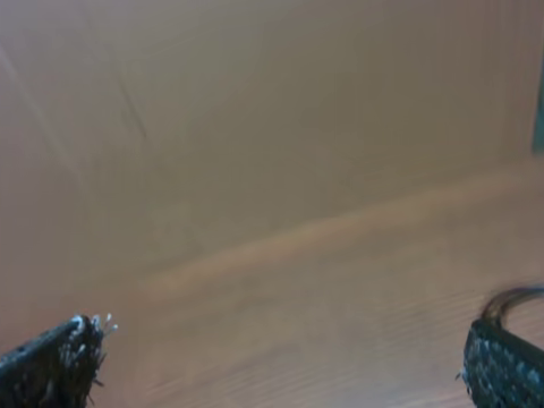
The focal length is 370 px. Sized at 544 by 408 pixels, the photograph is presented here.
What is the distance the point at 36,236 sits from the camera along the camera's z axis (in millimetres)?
683

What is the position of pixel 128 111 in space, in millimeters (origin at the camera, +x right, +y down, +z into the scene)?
(-225, -145, 586)

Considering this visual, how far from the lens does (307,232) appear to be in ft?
2.28

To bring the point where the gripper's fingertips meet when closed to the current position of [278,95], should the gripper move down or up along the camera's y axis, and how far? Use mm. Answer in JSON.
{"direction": "up", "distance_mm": 209}

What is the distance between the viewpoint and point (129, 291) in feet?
2.34

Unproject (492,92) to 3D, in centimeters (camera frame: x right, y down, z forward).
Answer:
(38.4, -19.4, 61.8)

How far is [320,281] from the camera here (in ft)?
1.92

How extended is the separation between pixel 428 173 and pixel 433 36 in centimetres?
24.6

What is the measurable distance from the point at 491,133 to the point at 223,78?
49.1 centimetres

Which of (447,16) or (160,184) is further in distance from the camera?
(160,184)

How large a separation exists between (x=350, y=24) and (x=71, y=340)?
22.63 inches

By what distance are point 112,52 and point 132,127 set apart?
0.372ft

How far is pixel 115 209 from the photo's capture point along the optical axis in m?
0.67

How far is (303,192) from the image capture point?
2.248ft

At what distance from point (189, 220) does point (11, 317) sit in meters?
0.43

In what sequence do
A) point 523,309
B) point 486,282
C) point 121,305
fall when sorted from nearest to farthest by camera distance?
point 523,309, point 486,282, point 121,305

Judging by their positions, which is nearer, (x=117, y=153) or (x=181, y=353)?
(x=181, y=353)

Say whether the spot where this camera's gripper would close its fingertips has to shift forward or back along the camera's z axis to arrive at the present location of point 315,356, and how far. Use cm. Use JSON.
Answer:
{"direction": "forward", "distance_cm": 38.3}

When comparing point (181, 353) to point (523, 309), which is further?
point (181, 353)

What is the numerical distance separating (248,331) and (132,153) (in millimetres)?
345

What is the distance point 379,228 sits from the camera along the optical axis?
25.40 inches

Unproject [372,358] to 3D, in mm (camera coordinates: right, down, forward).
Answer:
(125, 192, 450)

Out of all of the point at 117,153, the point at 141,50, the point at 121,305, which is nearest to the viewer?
the point at 141,50

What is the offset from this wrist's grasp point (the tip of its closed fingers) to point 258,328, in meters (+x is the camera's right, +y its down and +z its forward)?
(-0.023, 0.149, 0.452)

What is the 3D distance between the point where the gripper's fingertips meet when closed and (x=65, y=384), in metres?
0.05

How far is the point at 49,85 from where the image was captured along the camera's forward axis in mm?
557

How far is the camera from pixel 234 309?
1.945ft
